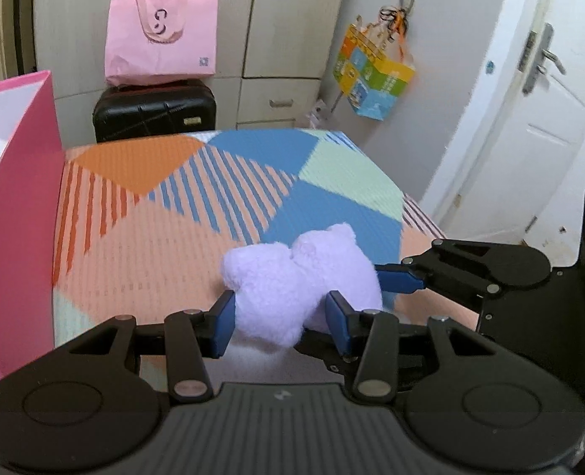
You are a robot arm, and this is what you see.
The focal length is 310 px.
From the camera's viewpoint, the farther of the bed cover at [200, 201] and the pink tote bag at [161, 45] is the pink tote bag.
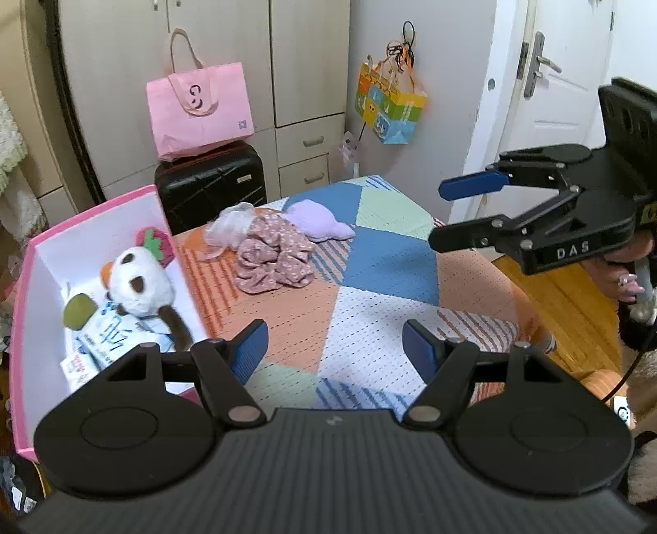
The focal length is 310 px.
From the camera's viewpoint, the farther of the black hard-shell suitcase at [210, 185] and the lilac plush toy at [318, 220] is the black hard-shell suitcase.
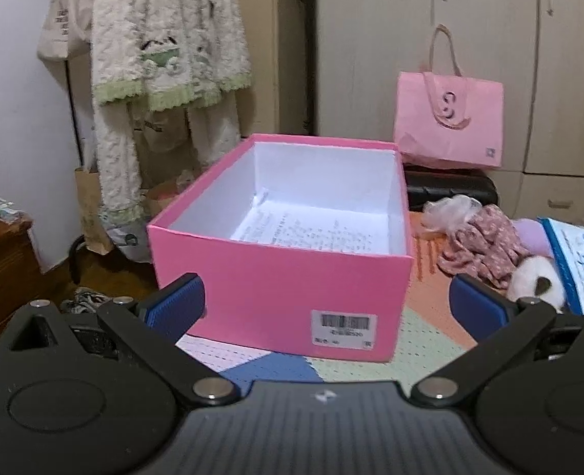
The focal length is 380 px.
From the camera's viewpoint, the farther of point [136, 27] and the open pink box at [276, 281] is point [136, 27].
